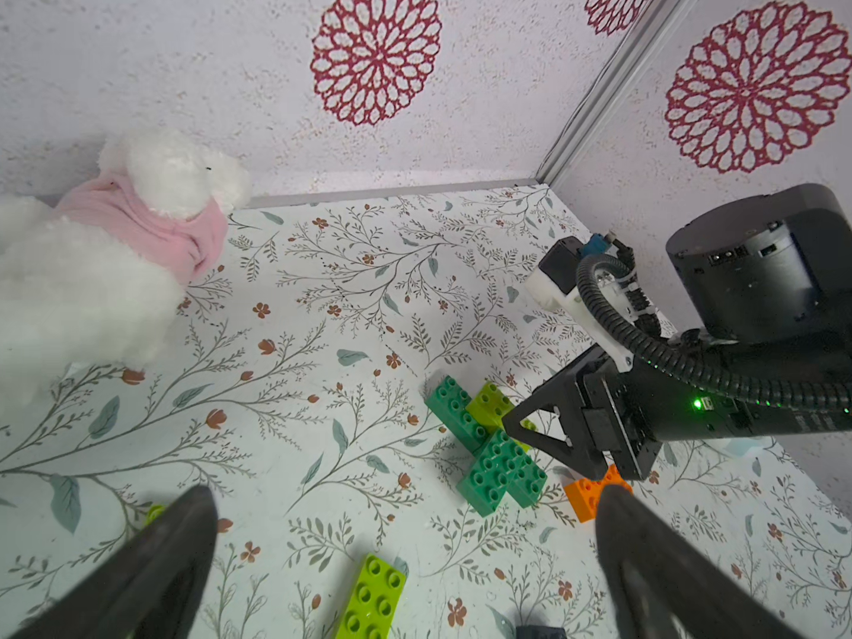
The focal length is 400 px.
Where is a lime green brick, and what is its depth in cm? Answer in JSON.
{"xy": [374, 610], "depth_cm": 27.1}
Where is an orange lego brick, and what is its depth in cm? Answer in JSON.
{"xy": [583, 492], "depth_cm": 38.2}
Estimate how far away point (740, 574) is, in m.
0.418
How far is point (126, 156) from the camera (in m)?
0.268
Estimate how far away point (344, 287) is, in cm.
46.0
